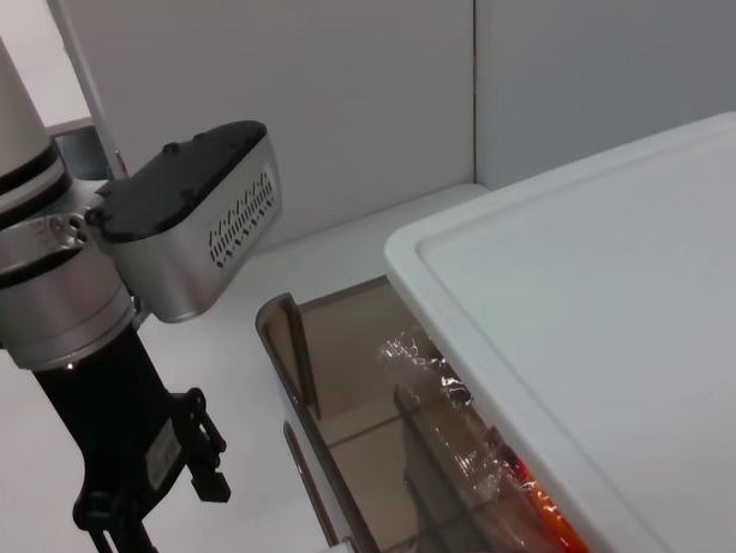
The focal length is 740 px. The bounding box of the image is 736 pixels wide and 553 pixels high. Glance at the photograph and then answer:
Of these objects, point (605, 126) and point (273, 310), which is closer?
point (273, 310)

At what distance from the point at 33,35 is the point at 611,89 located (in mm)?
642

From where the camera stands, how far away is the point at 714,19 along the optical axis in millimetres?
670

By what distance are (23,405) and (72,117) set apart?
0.979ft

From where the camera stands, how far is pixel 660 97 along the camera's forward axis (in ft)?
2.44

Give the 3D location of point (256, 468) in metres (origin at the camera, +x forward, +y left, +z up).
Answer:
(0.608, 0.091, -0.156)

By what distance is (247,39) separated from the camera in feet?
2.50

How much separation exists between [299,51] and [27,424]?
0.46 metres

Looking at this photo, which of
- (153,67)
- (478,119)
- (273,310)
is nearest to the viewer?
(273,310)

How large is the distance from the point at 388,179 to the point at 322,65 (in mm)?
164

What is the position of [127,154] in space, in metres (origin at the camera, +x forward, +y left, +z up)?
(0.759, 0.246, 0.125)

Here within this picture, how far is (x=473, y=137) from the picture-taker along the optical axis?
946mm

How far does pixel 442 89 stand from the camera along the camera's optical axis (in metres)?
0.89

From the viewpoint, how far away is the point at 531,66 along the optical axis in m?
0.85

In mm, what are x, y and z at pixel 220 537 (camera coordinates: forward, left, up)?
(575, 114, -201)

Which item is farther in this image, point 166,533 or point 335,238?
point 335,238

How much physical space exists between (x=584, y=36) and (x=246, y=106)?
1.172 feet

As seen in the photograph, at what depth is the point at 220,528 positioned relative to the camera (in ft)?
1.91

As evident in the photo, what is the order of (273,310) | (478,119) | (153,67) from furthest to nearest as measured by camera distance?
1. (478,119)
2. (153,67)
3. (273,310)

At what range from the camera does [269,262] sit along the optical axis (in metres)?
0.75

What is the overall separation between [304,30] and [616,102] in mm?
332

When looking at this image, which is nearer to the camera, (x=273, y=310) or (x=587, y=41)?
(x=273, y=310)

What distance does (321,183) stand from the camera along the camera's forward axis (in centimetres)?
86.0
